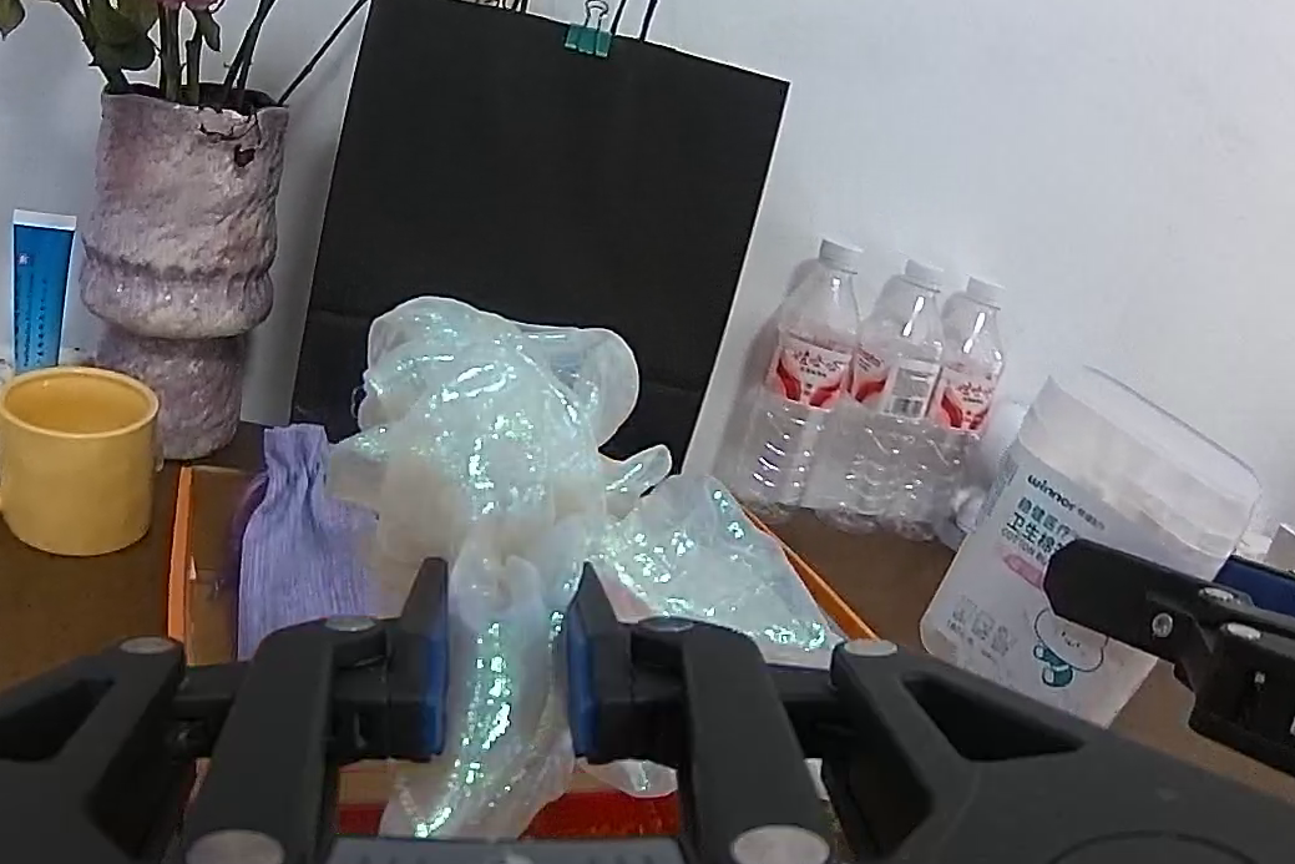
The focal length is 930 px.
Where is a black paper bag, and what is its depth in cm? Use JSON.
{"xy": [545, 216], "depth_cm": 54.7}
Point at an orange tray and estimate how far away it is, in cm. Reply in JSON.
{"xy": [183, 552], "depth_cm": 38.3}
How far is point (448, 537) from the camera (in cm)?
14.0
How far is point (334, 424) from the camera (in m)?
0.582
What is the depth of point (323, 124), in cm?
63.6
